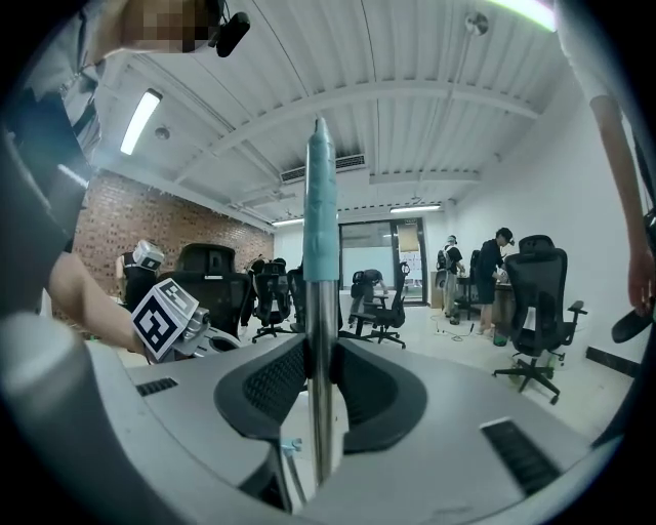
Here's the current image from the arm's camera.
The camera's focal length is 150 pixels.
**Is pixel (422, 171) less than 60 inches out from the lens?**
no

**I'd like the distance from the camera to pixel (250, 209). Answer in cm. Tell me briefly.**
Along the camera's viewing axis, pixel (250, 209) is 368.3 centimetres out.

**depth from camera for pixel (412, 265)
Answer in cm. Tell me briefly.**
Pixel (412, 265) is at a depth of 412.2 centimetres.

